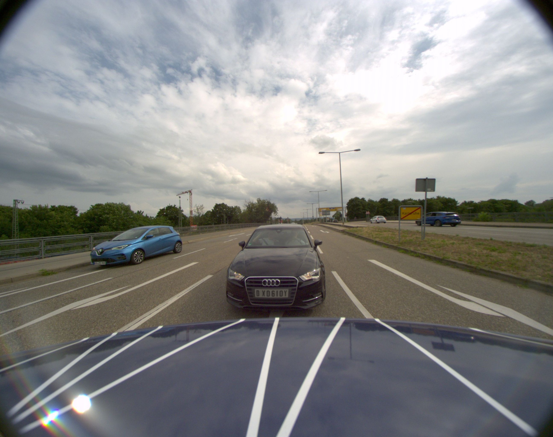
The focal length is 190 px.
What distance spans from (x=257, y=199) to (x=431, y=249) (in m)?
66.2

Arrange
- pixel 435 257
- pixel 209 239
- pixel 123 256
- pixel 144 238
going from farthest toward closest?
pixel 209 239 → pixel 144 238 → pixel 123 256 → pixel 435 257

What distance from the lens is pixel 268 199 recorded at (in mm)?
69878

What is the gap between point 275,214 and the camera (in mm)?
75327

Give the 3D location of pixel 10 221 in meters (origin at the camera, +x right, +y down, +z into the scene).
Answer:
(-80.93, 0.17, 58.76)

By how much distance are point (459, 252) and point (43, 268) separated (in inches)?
626

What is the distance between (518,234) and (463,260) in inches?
448

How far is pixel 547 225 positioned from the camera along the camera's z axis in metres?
16.4

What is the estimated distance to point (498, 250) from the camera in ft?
21.2

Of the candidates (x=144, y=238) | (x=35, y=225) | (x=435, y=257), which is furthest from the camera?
(x=35, y=225)

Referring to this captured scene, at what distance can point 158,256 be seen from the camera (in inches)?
357

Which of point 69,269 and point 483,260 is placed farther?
point 69,269

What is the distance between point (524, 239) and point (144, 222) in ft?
275

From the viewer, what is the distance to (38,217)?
187ft

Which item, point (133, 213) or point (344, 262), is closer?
point (344, 262)

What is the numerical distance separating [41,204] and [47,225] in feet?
22.3

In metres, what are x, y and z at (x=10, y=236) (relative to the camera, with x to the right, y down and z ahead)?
(-73.28, 4.30, 53.19)

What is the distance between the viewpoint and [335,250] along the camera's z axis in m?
9.56

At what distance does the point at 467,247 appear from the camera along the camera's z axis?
741 centimetres

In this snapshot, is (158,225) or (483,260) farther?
(158,225)

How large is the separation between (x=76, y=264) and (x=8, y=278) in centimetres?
186

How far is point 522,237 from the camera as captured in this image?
1050 centimetres

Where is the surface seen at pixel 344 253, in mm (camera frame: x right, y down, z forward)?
(3008, 1488, 8789)
